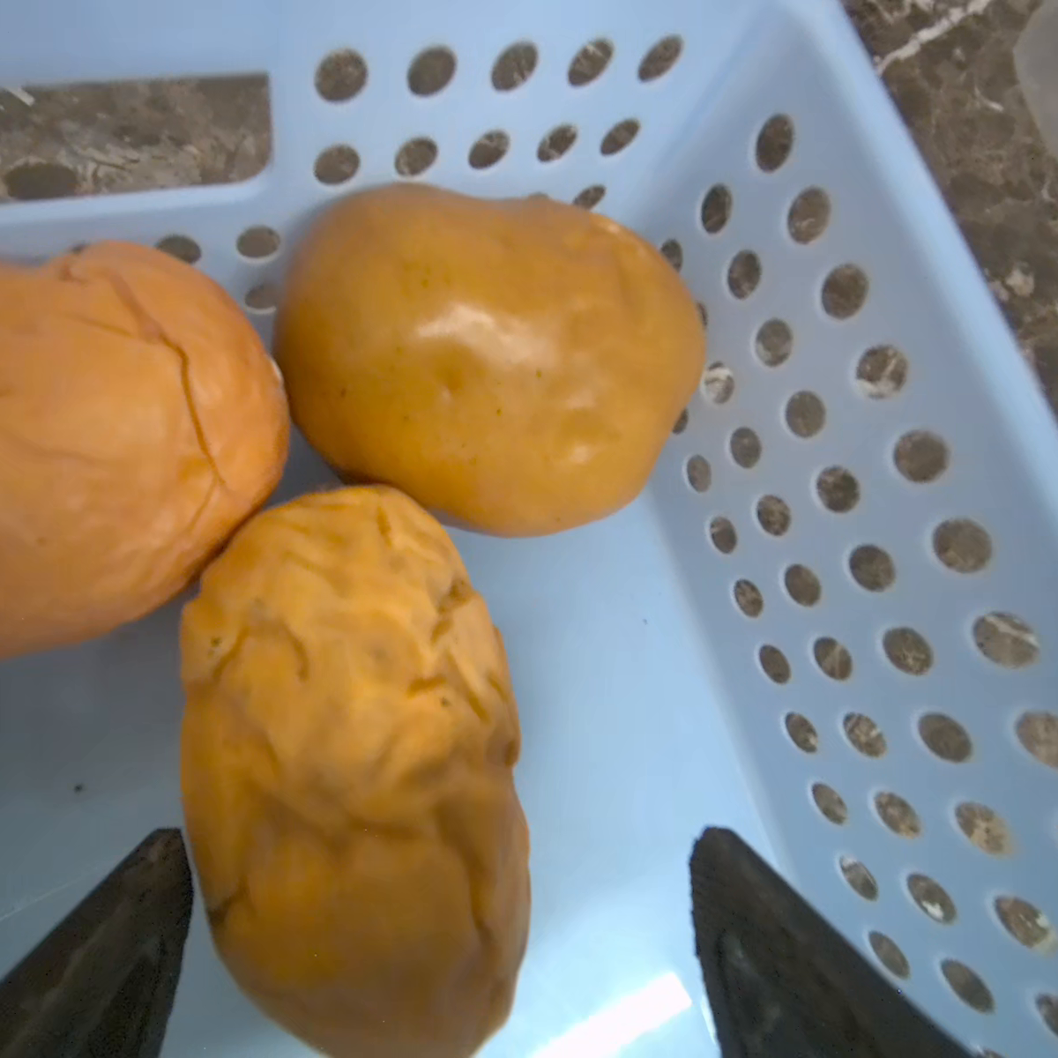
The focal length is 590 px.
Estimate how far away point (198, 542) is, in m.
0.092
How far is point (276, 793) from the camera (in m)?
0.082
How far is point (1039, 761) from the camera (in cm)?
8.8
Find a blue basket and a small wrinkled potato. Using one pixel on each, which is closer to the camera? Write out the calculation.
Blue basket: pixel (885, 548), depth ≈ 10.2 cm
Small wrinkled potato: pixel (352, 733), depth ≈ 8.1 cm
Depths: 8.1 < 10.2
Closer to the camera: small wrinkled potato
